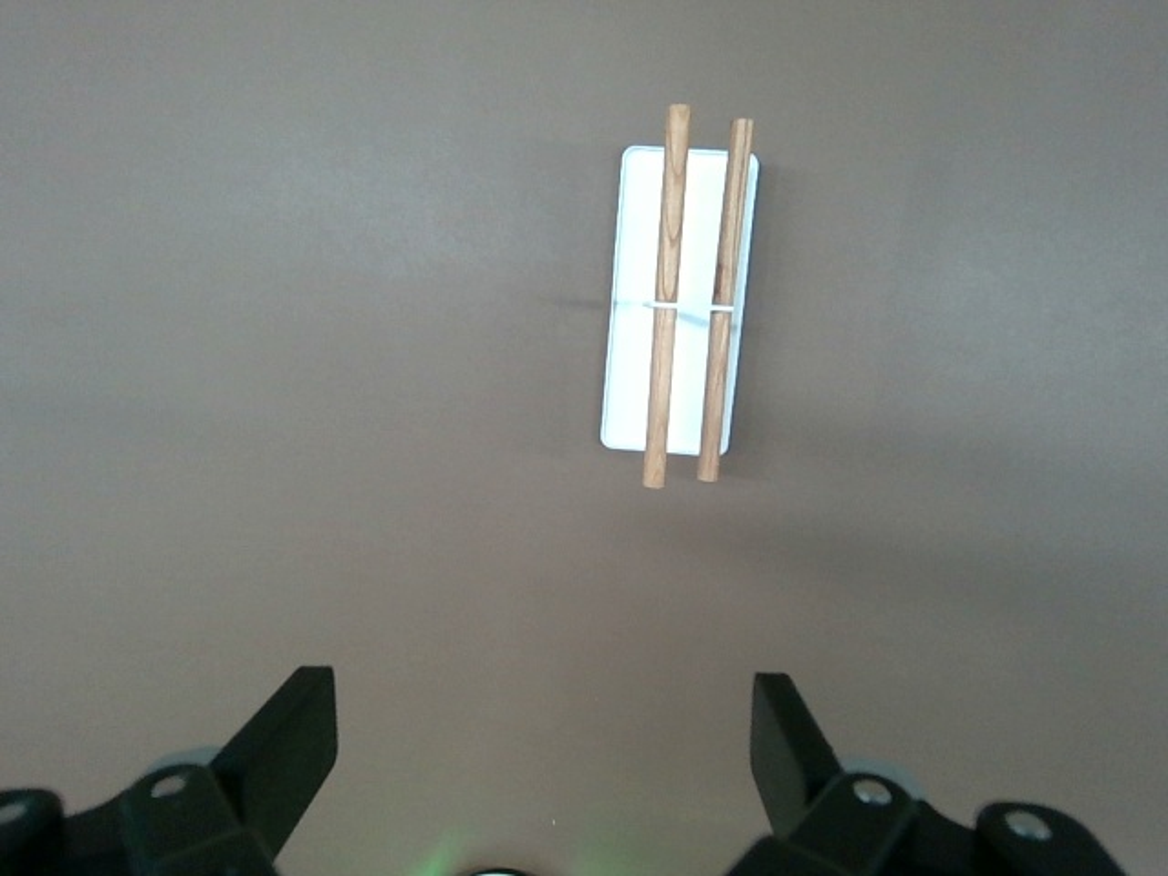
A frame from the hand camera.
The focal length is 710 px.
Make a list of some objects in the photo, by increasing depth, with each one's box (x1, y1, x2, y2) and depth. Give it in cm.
- wooden stick: [642, 104, 690, 489]; 42.8 cm
- wooden stick: [697, 119, 754, 482]; 46.0 cm
- white rectangular plate: [600, 146, 759, 456]; 57.9 cm

